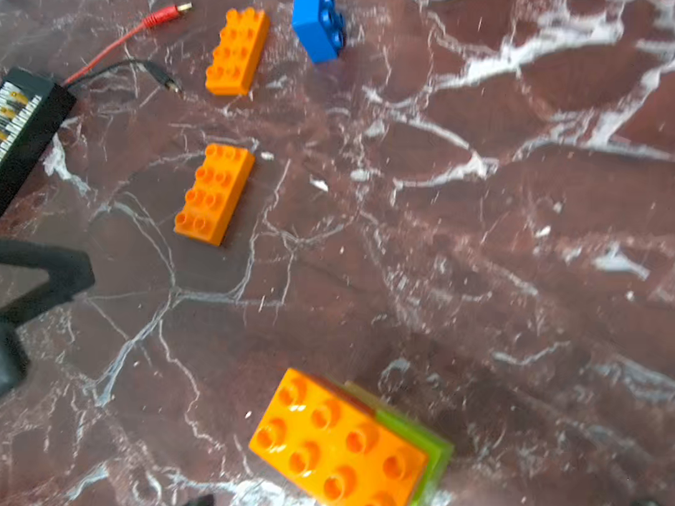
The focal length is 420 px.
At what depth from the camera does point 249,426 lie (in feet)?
0.738

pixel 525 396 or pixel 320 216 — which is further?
pixel 320 216

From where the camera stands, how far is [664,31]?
185 millimetres

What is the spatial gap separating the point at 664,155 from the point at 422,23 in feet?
0.520

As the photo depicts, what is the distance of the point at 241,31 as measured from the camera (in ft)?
1.062

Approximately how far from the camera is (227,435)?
0.230 meters

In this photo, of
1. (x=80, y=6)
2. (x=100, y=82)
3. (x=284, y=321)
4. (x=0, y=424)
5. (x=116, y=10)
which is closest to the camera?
(x=284, y=321)

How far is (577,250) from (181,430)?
0.734 feet

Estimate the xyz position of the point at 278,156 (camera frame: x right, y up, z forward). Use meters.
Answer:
(-0.031, 0.052, 0.262)

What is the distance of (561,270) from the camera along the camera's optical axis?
0.181 meters

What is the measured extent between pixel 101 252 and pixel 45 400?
0.089 m

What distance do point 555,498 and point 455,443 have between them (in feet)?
0.152

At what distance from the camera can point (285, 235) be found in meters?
0.248

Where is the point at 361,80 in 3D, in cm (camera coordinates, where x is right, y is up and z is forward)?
(1.8, 9.9, 26.9)

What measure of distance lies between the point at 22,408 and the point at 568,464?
1.020 ft

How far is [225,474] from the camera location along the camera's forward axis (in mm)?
224

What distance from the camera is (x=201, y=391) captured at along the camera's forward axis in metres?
0.244

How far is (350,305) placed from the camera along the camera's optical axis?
22.2 cm

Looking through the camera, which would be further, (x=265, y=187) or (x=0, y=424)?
(x=0, y=424)

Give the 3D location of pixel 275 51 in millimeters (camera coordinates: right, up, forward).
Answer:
(-38, 126, 307)

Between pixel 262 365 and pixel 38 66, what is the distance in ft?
1.241

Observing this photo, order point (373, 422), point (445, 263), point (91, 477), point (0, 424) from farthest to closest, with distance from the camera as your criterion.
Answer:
1. point (0, 424)
2. point (91, 477)
3. point (445, 263)
4. point (373, 422)

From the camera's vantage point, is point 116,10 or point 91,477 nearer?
point 91,477
